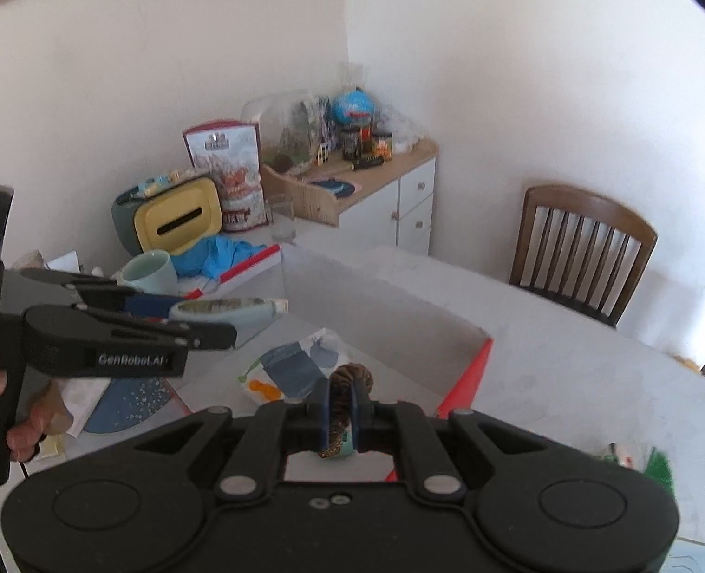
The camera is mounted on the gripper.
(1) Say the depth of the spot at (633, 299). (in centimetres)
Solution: 93 cm.
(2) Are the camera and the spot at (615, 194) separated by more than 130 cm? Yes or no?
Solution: No.
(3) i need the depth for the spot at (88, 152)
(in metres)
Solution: 0.51 m.
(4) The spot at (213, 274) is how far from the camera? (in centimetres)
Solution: 55 cm.
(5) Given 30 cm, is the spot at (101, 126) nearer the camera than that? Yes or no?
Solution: No.
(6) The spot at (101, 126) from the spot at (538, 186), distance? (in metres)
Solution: 1.12 m.
